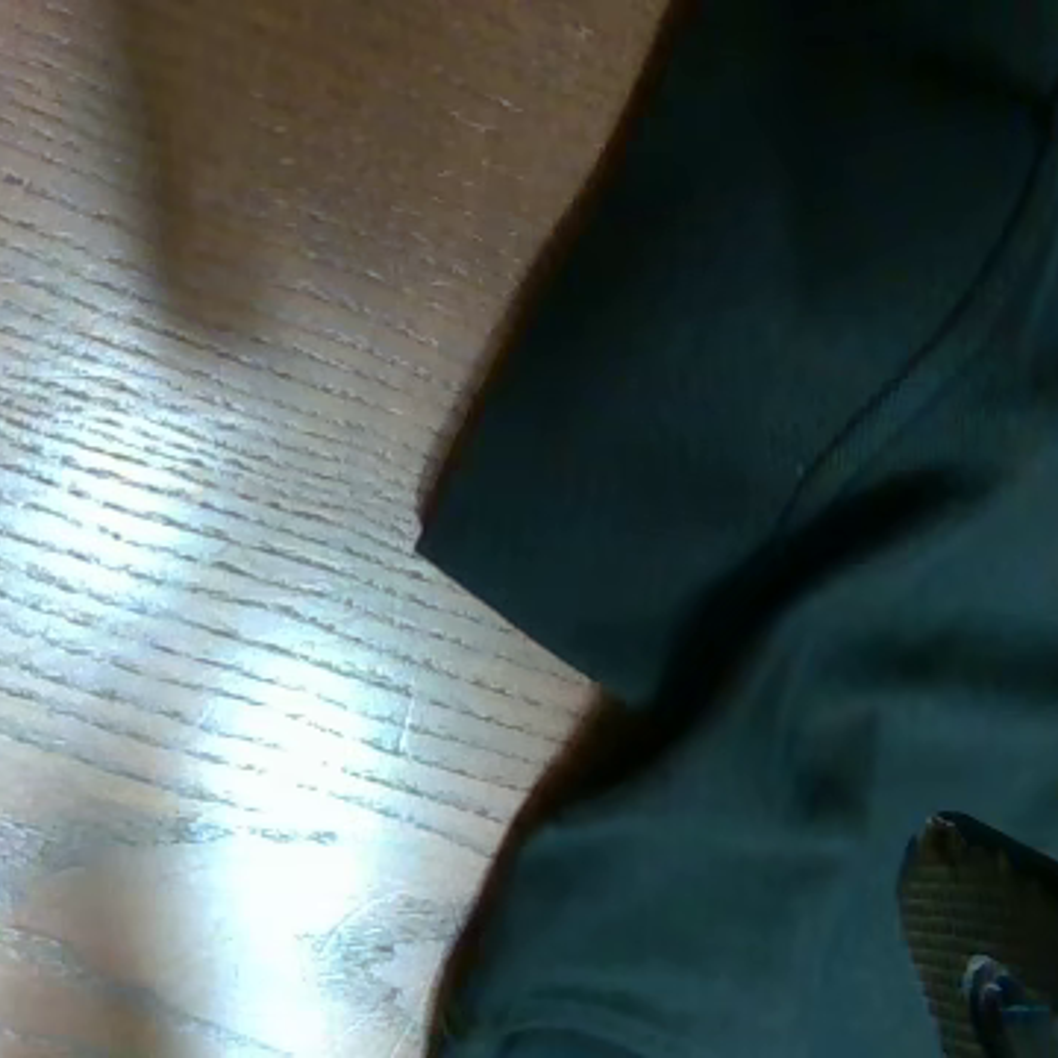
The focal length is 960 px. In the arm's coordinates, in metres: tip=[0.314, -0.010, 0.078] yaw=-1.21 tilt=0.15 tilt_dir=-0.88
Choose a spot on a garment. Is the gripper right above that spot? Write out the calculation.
Garment: pixel (912, 489)
Where the gripper would land: (374, 519)
Error right in the picture: about 0.105 m
Error up in the picture: about 0.003 m
Picture right, in the arm's axes = (cos(yaw), sin(yaw)) = (cos(-1.21), sin(-1.21)) = (0.353, -0.936)
Picture up, in the arm's axes = (-sin(yaw), cos(yaw)) = (0.936, 0.353)
Move = error right * picture right + error up * picture up = 0.105 * (0.353, -0.936) + 0.003 * (0.936, 0.353) = (0.040, -0.097) m
Target = tip + move = (0.314, -0.010) + (0.040, -0.097) = (0.354, -0.107) m
Distance to move = sqrt(0.040^2 + (-0.097)^2) = 0.105 m
Lined up (within 0.02 m)? 0.105 >= 0.02, so no
